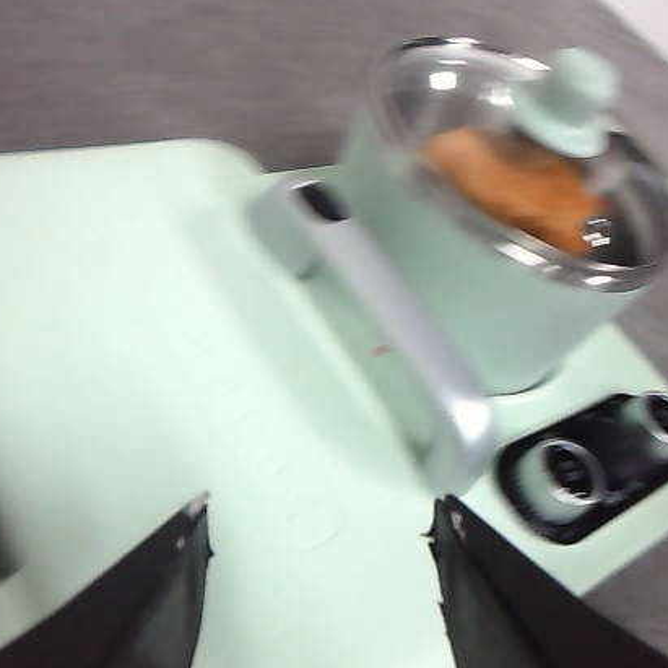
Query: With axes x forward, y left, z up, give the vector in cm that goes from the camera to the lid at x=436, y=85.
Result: (37.4, -5.7, 13.2)
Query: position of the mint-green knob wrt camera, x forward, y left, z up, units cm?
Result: (31.3, -9.9, 10.0)
